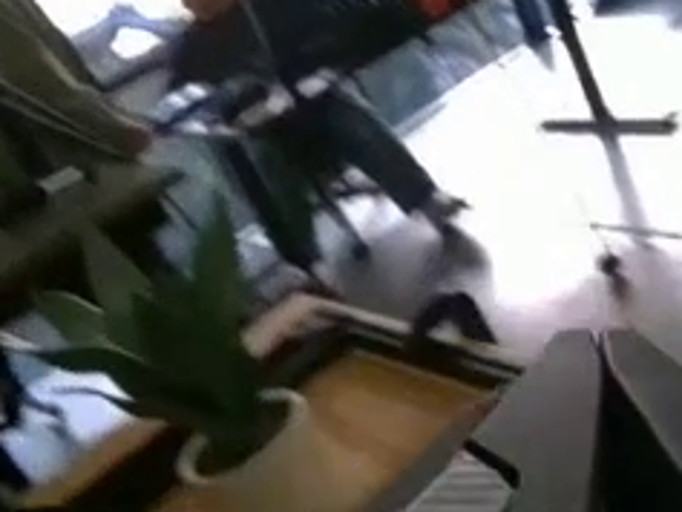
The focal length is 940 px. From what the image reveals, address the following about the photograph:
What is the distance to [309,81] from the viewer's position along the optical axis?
2474 millimetres

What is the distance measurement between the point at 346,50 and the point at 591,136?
1.347 metres

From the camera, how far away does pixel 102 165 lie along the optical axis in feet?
4.398

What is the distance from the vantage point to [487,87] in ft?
12.693

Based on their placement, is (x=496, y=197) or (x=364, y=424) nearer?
(x=364, y=424)

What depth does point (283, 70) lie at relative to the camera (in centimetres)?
246.8

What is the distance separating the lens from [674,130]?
3.193 meters

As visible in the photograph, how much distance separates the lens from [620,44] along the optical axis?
4.172m

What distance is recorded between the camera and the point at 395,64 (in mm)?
3697

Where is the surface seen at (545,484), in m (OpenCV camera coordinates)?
(0.015, 0.017, 0.067)

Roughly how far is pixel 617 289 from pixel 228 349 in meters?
2.013

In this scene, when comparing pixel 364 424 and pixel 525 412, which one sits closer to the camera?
pixel 525 412

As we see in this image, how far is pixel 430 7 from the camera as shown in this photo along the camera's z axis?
261.3 centimetres

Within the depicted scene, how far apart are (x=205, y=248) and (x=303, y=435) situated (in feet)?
0.475

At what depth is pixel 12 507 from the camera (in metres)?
0.855

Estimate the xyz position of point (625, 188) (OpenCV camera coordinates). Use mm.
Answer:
(940, -221, 2966)

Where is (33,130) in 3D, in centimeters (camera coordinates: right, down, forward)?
(-39.7, -16.8, 132.2)

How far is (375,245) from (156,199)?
2338mm

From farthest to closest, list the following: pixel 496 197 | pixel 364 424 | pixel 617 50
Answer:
1. pixel 617 50
2. pixel 496 197
3. pixel 364 424

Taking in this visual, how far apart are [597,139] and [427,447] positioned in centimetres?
297.8

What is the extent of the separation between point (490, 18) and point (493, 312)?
1634 millimetres

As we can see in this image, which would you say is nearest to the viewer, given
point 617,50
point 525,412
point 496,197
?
point 525,412

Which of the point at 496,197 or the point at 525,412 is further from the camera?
the point at 496,197
